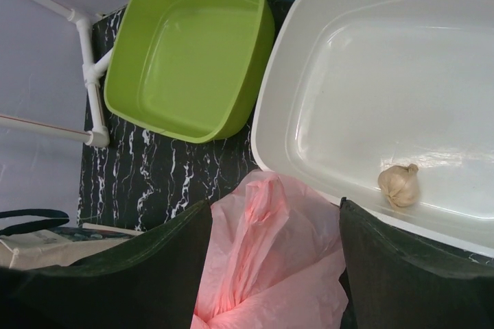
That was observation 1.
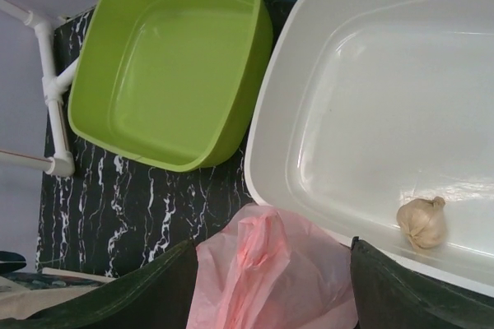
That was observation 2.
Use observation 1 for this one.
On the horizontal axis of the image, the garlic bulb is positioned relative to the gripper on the right.
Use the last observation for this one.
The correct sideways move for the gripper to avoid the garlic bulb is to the left.
